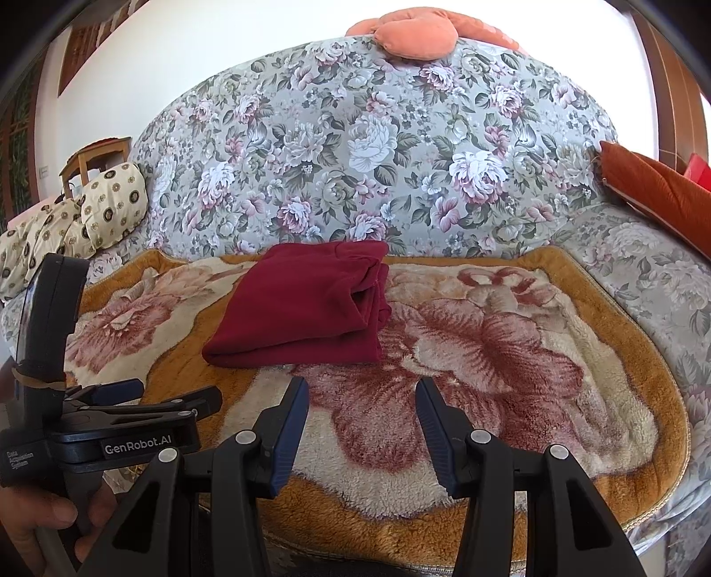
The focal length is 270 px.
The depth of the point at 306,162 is 0.513 m.
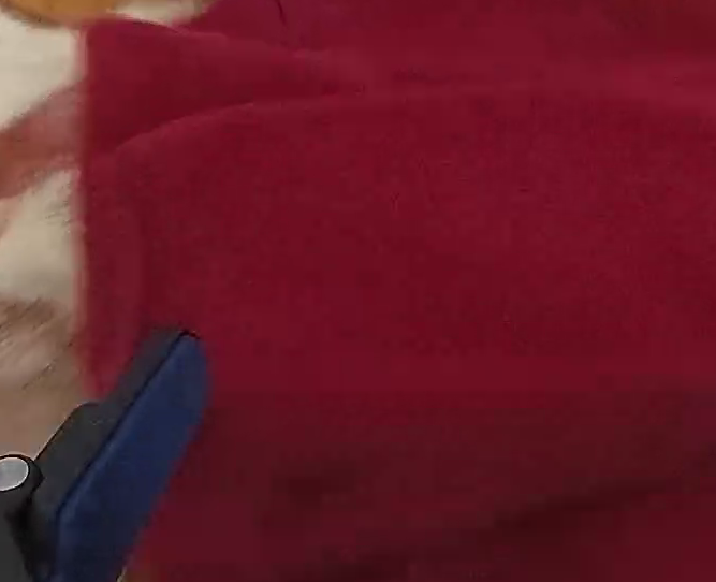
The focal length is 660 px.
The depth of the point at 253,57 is 0.187 m.
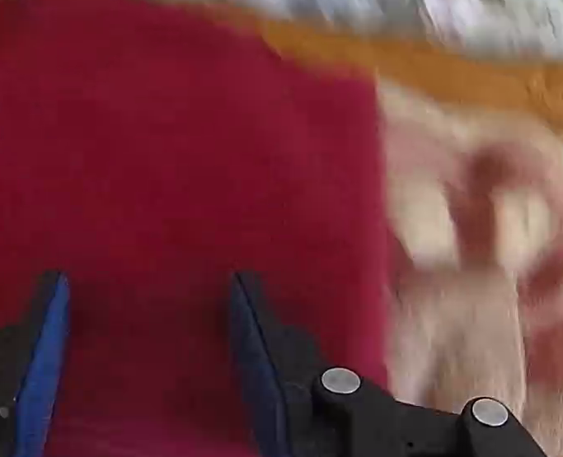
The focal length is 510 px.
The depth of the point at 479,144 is 0.232 m.
